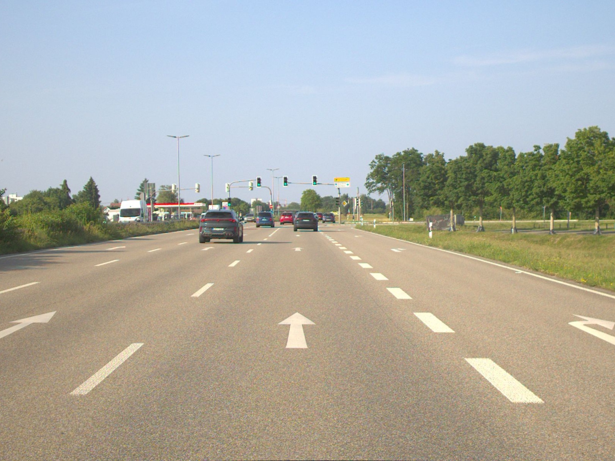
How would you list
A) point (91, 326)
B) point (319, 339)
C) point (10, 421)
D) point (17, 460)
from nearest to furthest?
point (17, 460) → point (10, 421) → point (319, 339) → point (91, 326)

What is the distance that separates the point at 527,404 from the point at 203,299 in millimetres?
11896

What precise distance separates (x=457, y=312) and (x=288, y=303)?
9.84 ft

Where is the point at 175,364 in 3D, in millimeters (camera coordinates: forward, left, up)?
(12899, 1286, -1301)

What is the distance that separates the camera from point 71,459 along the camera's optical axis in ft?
26.4

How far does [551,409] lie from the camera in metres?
10.2

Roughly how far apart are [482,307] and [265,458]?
12717 mm

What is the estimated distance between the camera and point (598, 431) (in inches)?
362

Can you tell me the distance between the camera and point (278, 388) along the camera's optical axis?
11.2 m

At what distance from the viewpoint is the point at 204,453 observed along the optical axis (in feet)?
27.3

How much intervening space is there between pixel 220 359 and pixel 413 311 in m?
6.61

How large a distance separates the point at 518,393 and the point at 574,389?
24.7 inches

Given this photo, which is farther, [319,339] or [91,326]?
[91,326]

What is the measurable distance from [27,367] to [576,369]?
529 cm

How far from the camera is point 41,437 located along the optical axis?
876 centimetres

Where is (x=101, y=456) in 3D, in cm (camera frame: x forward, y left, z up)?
(812, 127, -139)

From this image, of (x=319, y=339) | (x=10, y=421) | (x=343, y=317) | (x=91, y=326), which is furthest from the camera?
(x=343, y=317)

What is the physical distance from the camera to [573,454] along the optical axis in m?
8.26

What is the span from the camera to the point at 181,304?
20.9 meters

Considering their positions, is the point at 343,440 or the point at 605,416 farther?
the point at 605,416

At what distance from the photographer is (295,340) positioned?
1507cm

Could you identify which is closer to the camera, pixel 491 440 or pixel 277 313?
pixel 491 440

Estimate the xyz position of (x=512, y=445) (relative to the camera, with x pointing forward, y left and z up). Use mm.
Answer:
(8615, -1343, -1401)
